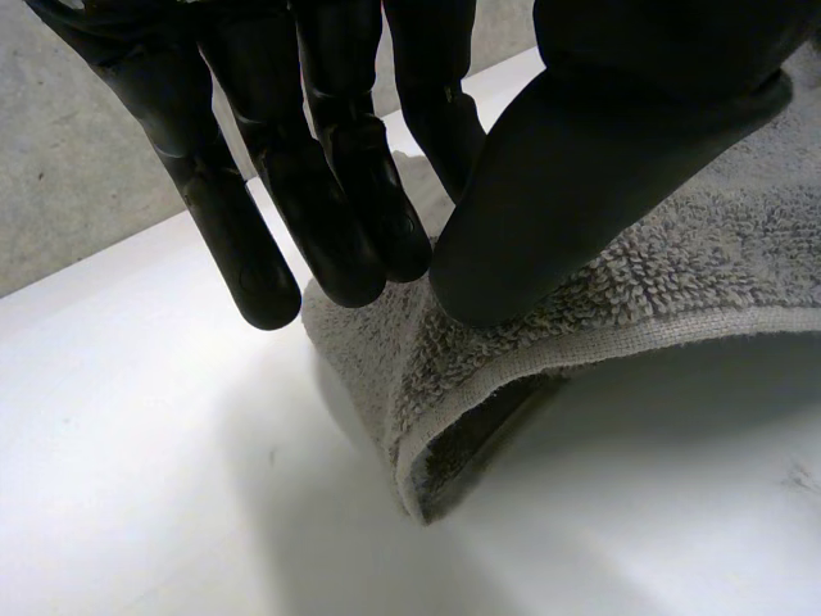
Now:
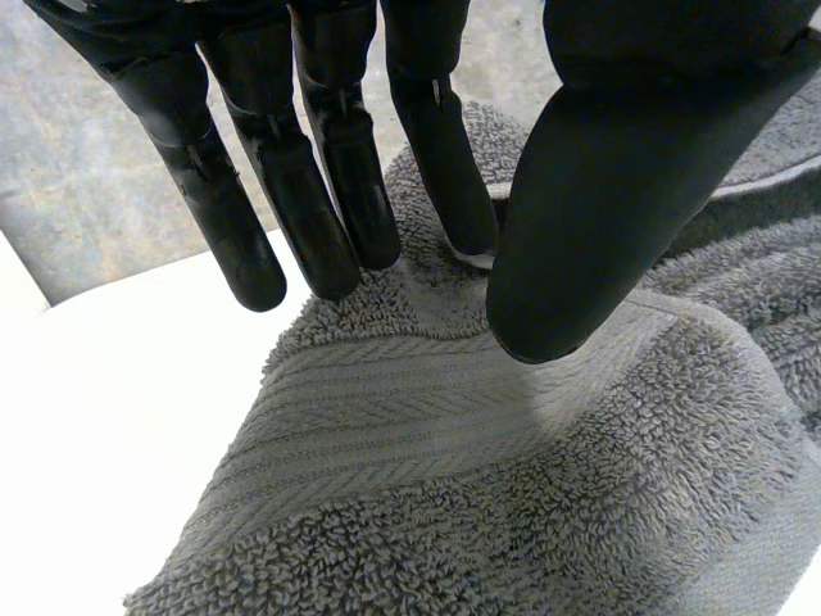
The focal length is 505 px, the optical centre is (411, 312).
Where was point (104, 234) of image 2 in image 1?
out of view
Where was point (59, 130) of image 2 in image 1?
out of view
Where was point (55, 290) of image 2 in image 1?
out of view
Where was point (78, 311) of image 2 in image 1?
out of view
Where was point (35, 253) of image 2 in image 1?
out of view
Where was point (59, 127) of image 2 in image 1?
out of view
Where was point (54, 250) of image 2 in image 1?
out of view
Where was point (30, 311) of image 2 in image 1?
out of view
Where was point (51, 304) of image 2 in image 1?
out of view
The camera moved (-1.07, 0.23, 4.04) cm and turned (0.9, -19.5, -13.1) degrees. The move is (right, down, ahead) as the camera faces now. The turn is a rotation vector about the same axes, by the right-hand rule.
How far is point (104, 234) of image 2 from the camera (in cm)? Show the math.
Same point in image 1: out of view, so can't triangulate
Estimated depth ≈ 62.2 cm
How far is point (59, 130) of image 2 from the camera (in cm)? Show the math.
Same point in image 1: out of view, so can't triangulate
Estimated depth ≈ 57.0 cm
